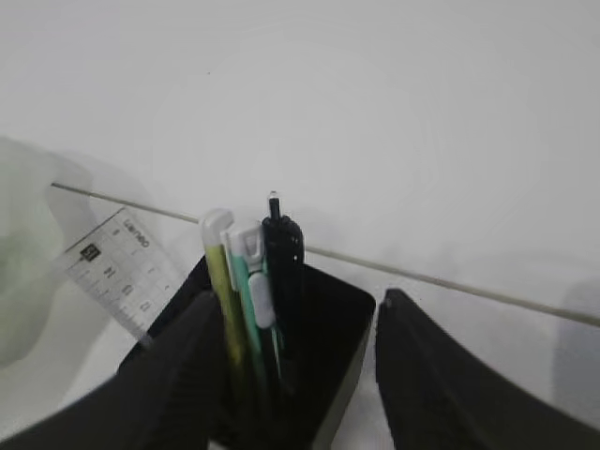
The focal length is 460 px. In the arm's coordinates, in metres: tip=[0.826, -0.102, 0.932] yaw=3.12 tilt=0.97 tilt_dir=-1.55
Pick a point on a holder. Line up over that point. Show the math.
Holder: pixel (329, 374)
Where the gripper would land: (306, 369)
Gap right in the image ≈ 0.009 m
Gap up in the image ≈ -0.003 m
Image right, in the arm's axes = (cos(yaw), sin(yaw)) = (cos(3.12), sin(3.12)) = (-1.000, 0.022)
Image up, in the arm's axes = (-sin(yaw), cos(yaw)) = (-0.022, -1.000)
Move = gap right × image right + gap up × image up = 0.009 × (-1.000, 0.022) + (-0.003) × (-0.022, -1.000) = (-0.009, 0.003) m
Target = tip + move = (0.826, -0.102) + (-0.009, 0.003) = (0.817, -0.099) m
Length of the move = √((-0.009)² + 0.003²) = 0.009 m
Lined up already (within 0.02 m)? 0.009 < 0.02, so yes
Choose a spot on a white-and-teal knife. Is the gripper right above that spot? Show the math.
White-and-teal knife: pixel (250, 280)
Where the gripper would land: (306, 369)
Gap right in the image ≈ -0.022 m
Gap up in the image ≈ 0.031 m
Image right, in the arm's axes = (cos(yaw), sin(yaw)) = (cos(3.12), sin(3.12)) = (-1.000, 0.022)
Image up, in the arm's axes = (-sin(yaw), cos(yaw)) = (-0.022, -1.000)
Move = gap right × image right + gap up × image up = -0.022 × (-1.000, 0.022) + 0.031 × (-0.022, -1.000) = (0.021, -0.031) m
Target = tip + move = (0.826, -0.102) + (0.021, -0.031) = (0.847, -0.133) m
Length of the move = √(0.021² + (-0.031)²) = 0.037 m
Lined up (within 0.02 m)? 0.037 ≥ 0.02, so no
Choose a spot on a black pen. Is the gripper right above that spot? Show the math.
Black pen: pixel (284, 253)
Where the gripper would land: (306, 369)
Gap right in the image ≈ -0.007 m
Gap up in the image ≈ 0.038 m
Image right, in the arm's axes = (cos(yaw), sin(yaw)) = (cos(3.12), sin(3.12)) = (-1.000, 0.022)
Image up, in the arm's axes = (-sin(yaw), cos(yaw)) = (-0.022, -1.000)
Move = gap right × image right + gap up × image up = -0.007 × (-1.000, 0.022) + 0.038 × (-0.022, -1.000) = (0.006, -0.038) m
Target = tip + move = (0.826, -0.102) + (0.006, -0.038) = (0.832, -0.140) m
Length of the move = √(0.006² + (-0.038)²) = 0.038 m
Lined up (within 0.02 m)? 0.038 ≥ 0.02, so no
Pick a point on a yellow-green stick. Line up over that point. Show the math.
Yellow-green stick: pixel (219, 280)
Where the gripper would land: (306, 369)
Gap right in the image ≈ -0.035 m
Gap up in the image ≈ 0.032 m
Image right, in the arm's axes = (cos(yaw), sin(yaw)) = (cos(3.12), sin(3.12)) = (-1.000, 0.022)
Image up, in the arm's axes = (-sin(yaw), cos(yaw)) = (-0.022, -1.000)
Move = gap right × image right + gap up × image up = -0.035 × (-1.000, 0.022) + 0.032 × (-0.022, -1.000) = (0.034, -0.033) m
Target = tip + move = (0.826, -0.102) + (0.034, -0.033) = (0.860, -0.135) m
Length of the move = √(0.034² + (-0.033)²) = 0.047 m
Lined up already (within 0.02 m)? 0.047 ≥ 0.02, so no
